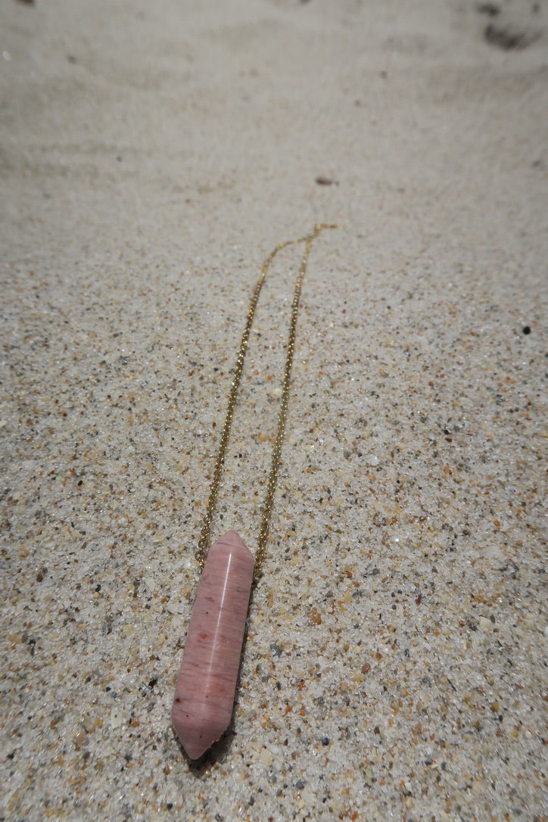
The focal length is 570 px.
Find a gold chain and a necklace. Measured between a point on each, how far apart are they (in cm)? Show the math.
Gold chain: pixel (281, 410), depth ≈ 18.7 cm
Necklace: pixel (229, 565), depth ≈ 15.1 cm
Offset across the image ≈ 4.3 cm
Depth offset = 18.7 - 15.1 = 3.6 cm
Total distance = sqrt(offset across the image^2 + depth offset^2) = sqrt(4.3^2 + 3.6^2) = 5.6 cm
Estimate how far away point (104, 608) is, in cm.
15.3
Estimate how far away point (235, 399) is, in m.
0.189
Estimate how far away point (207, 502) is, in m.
0.170
